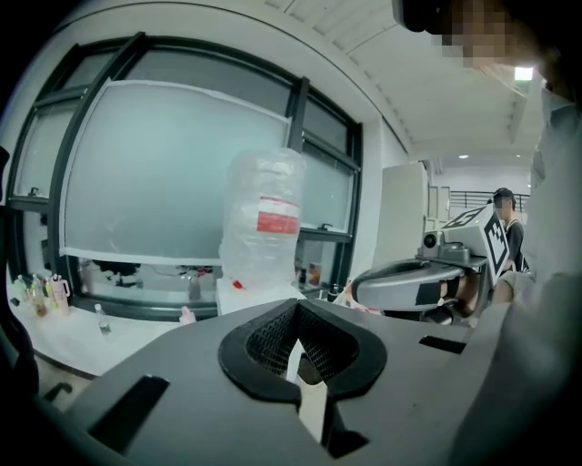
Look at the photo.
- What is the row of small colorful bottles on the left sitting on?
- They're sitting on a white ledge below the window.
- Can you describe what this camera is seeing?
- A fisheye view from a gripper in a bright white room, with a large wrapped clear container in front of a window with a blind, small bottles on a ledge to the left, and people plus a device with black-and-white markers on the right.
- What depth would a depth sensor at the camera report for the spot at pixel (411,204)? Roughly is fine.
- ~98 cm
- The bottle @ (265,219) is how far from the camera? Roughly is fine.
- ~38 cm
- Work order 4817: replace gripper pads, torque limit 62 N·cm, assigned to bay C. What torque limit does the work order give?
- The torque limit is 62 N·cm.
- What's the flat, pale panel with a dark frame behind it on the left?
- It's a window blind pulled most of the way down.
